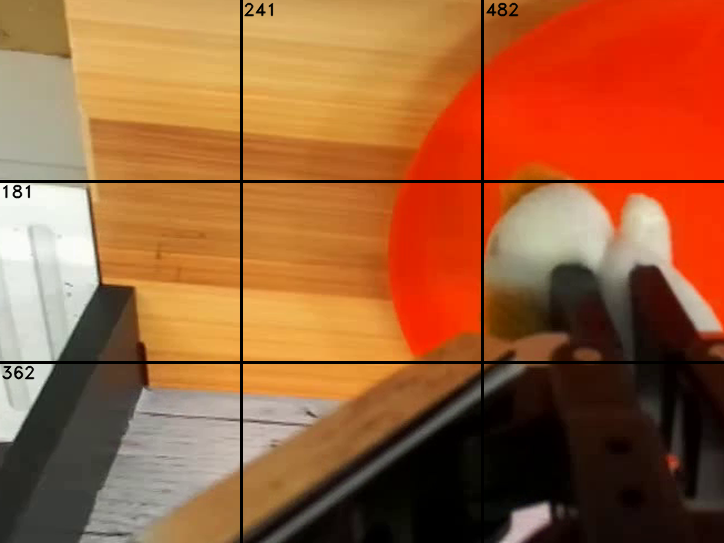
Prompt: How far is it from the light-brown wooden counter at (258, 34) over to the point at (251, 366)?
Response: Roughly 13.0 cm.

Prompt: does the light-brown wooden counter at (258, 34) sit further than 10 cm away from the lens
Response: Yes.

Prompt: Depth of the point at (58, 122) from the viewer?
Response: Roughly 32.3 cm.

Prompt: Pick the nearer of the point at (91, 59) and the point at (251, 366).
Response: The point at (91, 59).

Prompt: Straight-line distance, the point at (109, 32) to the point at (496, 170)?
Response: Roughly 12.1 cm.

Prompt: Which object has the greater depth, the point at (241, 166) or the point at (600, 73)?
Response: The point at (241, 166).

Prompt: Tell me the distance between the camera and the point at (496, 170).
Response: Roughly 25.4 cm.

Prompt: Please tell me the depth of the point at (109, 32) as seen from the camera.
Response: Roughly 24.5 cm.

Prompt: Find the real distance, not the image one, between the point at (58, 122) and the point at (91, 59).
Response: Roughly 8.0 cm.

